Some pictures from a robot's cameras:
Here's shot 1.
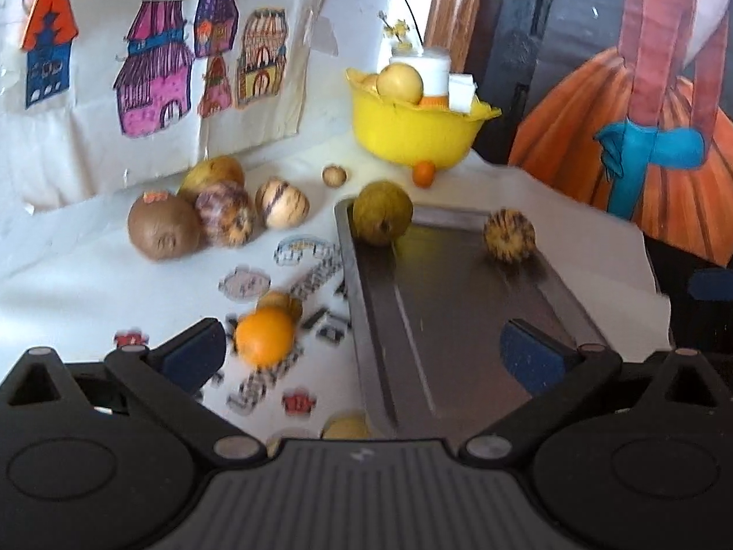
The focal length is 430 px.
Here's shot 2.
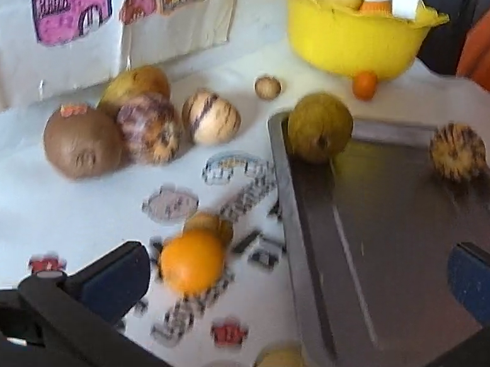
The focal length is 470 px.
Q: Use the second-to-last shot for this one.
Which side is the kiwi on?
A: Left
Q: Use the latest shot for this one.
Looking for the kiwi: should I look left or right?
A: Left
